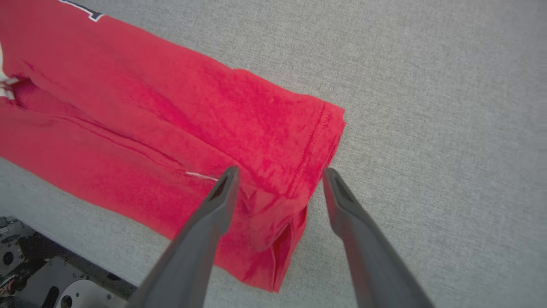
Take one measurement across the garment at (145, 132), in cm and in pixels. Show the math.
Physical size ~ 14.2 cm
Opposite edges: (114, 211), (179, 46)
Size in pixels = sqrt((179 - 114)**2 + (211 - 46)**2) = 177 px
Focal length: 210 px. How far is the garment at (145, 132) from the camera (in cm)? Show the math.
Distance = focal length * physical size / size in pixels = 210 * 14.2 / 177 = 16.8 cm
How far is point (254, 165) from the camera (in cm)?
15.4
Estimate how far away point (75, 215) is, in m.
0.176
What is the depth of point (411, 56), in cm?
17.4
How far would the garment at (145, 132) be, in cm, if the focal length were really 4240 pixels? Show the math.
Distance = focal length * physical size / size in pixels = 4240 * 14.2 / 177 = 340.2 cm
